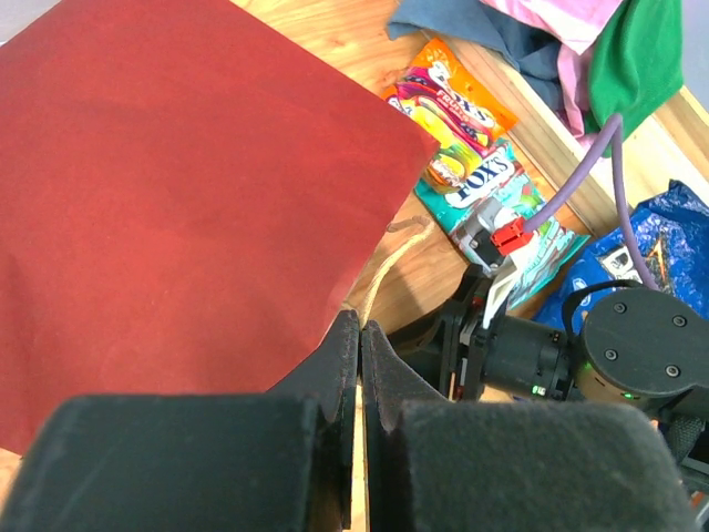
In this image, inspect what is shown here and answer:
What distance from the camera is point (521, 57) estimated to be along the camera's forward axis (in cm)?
48.9

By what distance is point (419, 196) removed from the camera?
0.459 meters

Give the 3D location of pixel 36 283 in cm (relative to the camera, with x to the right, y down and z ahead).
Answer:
(-16.4, 0.7, 21.5)

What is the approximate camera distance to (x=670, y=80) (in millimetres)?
549

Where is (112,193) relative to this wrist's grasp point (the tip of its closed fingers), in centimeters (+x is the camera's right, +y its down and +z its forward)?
(-13.5, -6.0, 8.4)

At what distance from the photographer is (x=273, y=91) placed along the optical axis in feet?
0.918

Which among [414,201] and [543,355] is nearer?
[543,355]

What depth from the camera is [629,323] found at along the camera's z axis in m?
0.222

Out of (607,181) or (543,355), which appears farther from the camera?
(607,181)

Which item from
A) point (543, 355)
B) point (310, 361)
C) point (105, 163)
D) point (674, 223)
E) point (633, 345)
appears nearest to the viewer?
point (310, 361)

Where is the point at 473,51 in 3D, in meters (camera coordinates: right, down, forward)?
(0.126, -0.246, 0.484)

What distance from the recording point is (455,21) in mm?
465

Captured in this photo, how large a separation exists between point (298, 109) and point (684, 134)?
1.896 ft

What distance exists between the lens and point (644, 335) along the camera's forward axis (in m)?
0.218

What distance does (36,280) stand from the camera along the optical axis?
216 mm

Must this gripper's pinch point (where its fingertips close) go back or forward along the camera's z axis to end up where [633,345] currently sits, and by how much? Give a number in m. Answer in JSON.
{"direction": "forward", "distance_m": 0.068}

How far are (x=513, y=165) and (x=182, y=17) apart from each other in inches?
13.96

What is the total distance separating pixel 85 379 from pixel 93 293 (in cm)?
4.2

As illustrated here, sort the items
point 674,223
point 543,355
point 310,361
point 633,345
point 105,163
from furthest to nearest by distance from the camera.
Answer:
point 674,223 > point 543,355 > point 105,163 > point 633,345 > point 310,361

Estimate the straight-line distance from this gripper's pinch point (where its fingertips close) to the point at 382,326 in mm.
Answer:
271

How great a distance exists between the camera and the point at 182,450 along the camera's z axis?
1.26 inches

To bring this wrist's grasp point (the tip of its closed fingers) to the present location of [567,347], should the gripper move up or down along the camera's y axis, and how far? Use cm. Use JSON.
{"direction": "down", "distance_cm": 3.4}

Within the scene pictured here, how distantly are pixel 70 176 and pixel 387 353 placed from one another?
0.221 meters

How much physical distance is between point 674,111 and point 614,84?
18.5 cm

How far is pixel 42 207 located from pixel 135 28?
133mm

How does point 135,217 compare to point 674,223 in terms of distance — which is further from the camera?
point 674,223

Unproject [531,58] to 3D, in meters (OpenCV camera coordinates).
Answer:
(0.191, -0.238, 0.481)
